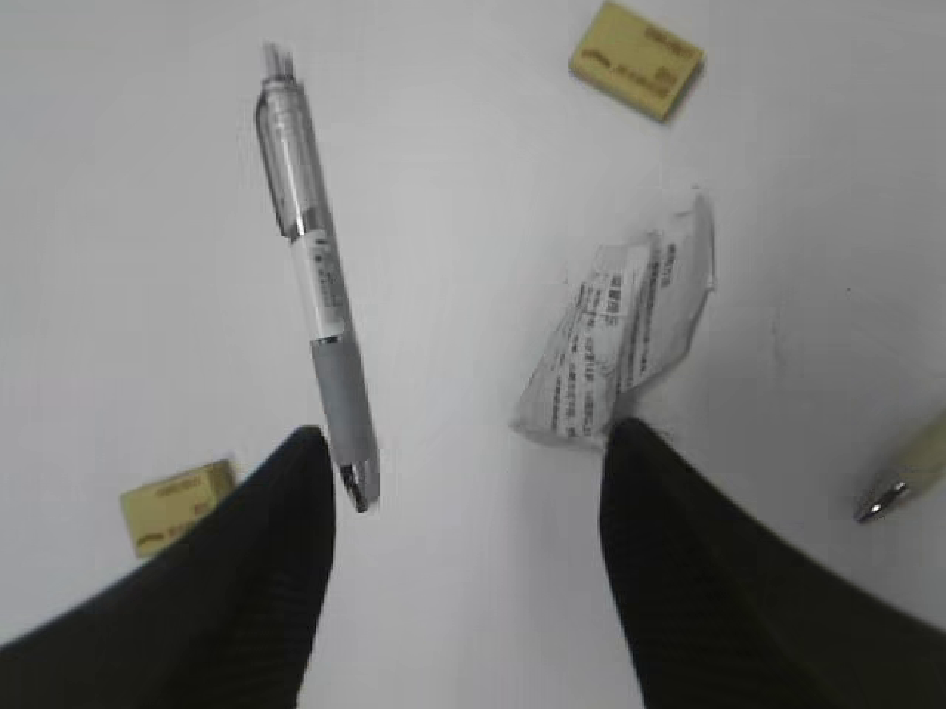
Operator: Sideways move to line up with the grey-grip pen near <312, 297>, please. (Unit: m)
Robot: left by 0.046 m
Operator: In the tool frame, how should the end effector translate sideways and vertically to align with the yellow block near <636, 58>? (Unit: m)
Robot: right by 0.050 m, then up by 0.057 m
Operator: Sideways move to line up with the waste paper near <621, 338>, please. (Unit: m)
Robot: right by 0.039 m
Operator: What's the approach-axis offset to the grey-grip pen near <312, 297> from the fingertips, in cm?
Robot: approximately 10.8 cm
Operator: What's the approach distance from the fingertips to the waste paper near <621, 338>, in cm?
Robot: approximately 6.1 cm
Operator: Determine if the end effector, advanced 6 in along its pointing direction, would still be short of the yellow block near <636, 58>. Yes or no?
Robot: no
